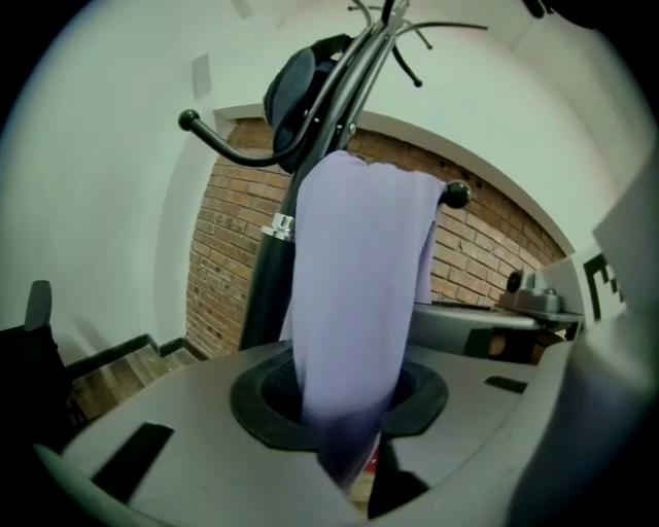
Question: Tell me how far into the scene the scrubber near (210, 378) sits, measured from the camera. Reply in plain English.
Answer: I don't see the scrubber anywhere in the frame.

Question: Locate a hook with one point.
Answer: (456, 191)

